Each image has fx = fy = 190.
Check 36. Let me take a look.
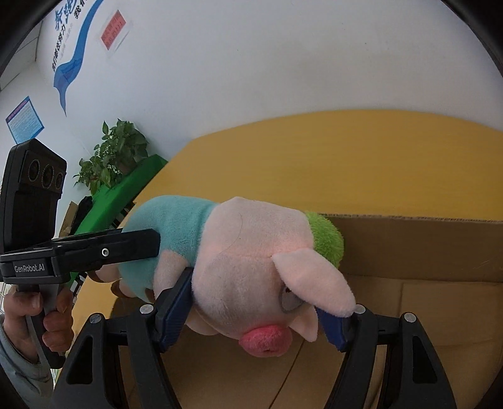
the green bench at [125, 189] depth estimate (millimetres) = 841
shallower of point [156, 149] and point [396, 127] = point [396, 127]
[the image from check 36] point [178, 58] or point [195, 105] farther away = point [195, 105]
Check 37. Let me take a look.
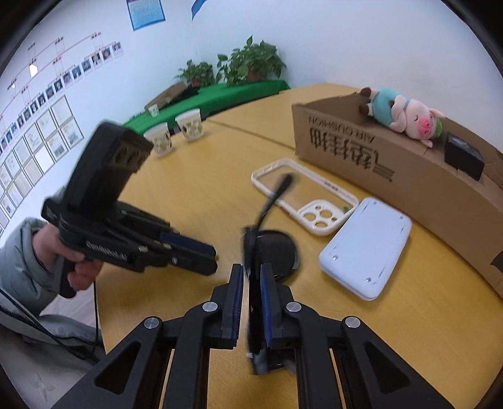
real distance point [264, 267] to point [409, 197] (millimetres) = 183
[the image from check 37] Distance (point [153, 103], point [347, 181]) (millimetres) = 1493
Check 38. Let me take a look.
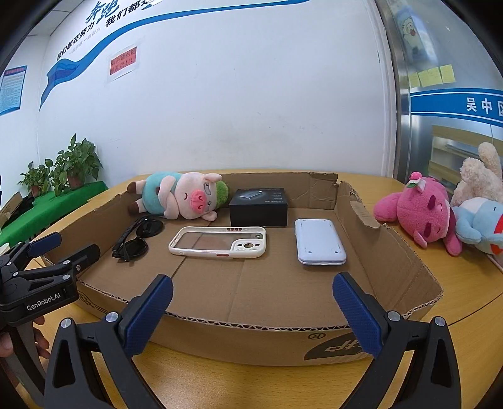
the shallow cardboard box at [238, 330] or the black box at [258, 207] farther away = black box
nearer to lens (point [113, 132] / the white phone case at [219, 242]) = white phone case at [219, 242]
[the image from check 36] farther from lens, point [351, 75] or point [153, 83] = point [153, 83]
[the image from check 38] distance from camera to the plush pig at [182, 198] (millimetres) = 322
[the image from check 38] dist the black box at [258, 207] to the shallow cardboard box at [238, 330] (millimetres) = 208
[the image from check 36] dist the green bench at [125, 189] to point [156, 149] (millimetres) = 273
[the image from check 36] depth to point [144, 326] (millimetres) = 62
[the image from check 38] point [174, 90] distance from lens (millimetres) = 669
